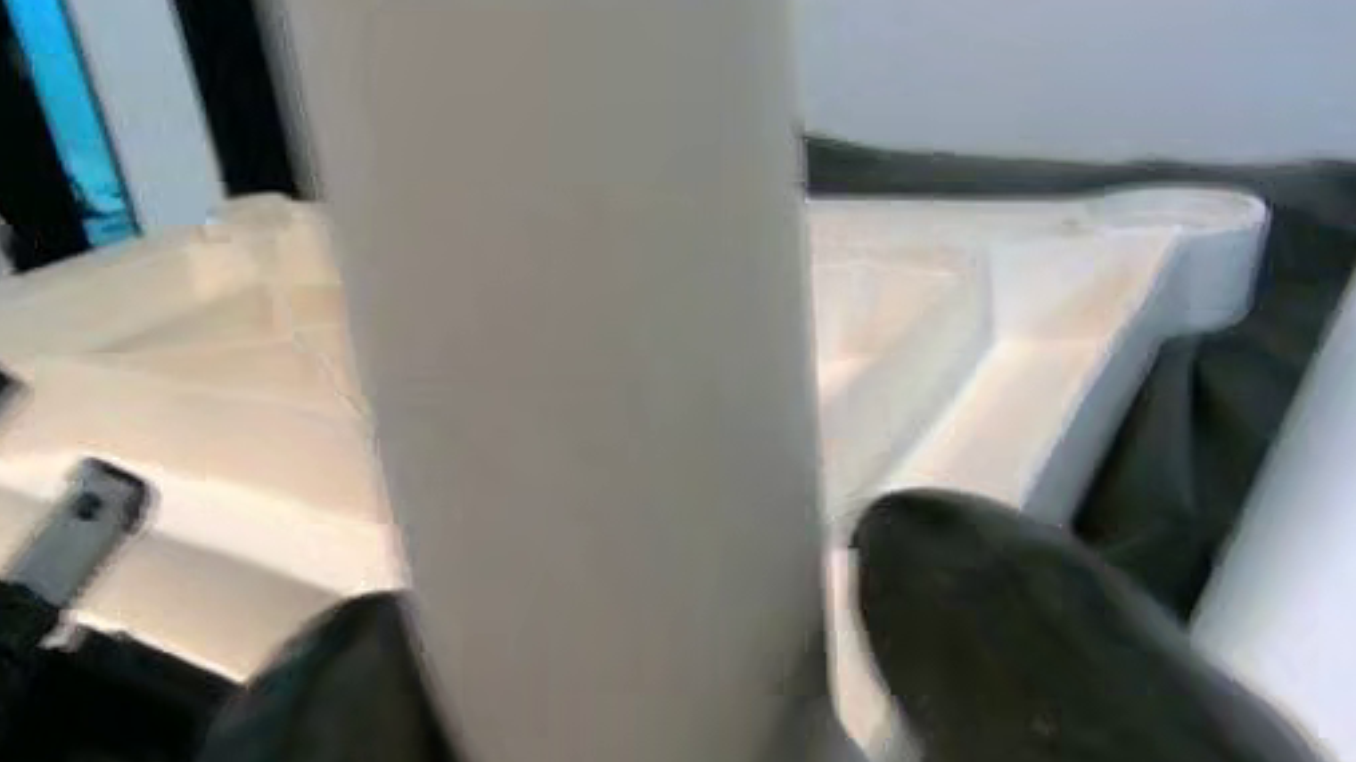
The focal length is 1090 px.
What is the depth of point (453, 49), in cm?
6.3
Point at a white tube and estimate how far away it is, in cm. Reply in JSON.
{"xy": [538, 33], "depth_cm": 6.2}
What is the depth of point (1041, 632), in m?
0.074
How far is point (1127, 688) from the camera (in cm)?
6.6
